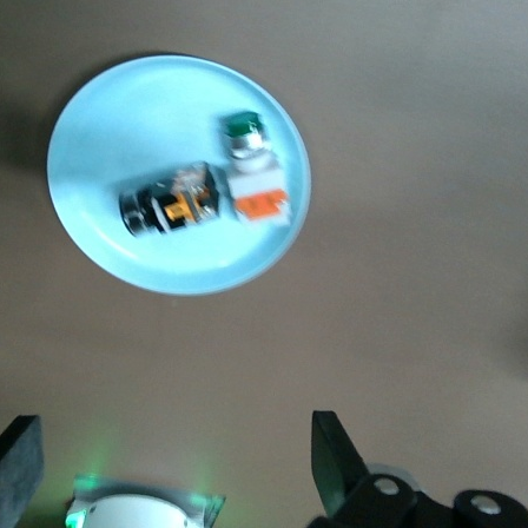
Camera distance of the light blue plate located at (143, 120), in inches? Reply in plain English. The distance from the camera to the light blue plate located at (143, 120) is 12.2 in.
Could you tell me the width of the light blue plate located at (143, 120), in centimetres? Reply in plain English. The real-world width of the light blue plate located at (143, 120) is close to 18.3 cm.
